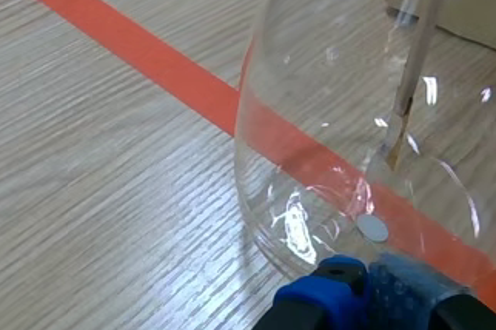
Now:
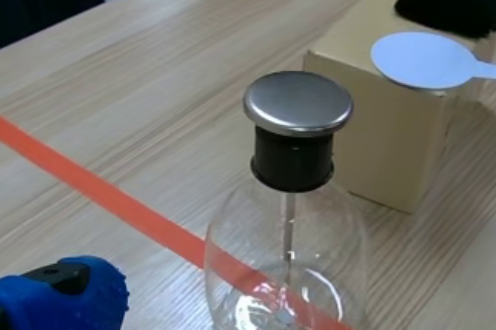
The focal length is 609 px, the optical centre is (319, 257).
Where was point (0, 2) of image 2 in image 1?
out of view
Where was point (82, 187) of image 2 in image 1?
out of view
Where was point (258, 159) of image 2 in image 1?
out of view
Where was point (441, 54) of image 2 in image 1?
out of view
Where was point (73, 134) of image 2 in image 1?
out of view
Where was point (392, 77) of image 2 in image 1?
out of view
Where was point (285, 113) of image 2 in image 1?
out of view
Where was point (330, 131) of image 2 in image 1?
out of view
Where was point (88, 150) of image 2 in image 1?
out of view
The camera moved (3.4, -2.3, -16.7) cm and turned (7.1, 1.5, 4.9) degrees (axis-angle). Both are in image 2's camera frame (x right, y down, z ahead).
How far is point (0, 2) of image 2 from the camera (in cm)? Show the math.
Match in image 1: out of view, so can't triangulate
Estimated depth ≈ 60.4 cm
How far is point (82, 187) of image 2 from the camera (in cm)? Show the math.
Match in image 1: out of view, so can't triangulate
Estimated depth ≈ 44.5 cm
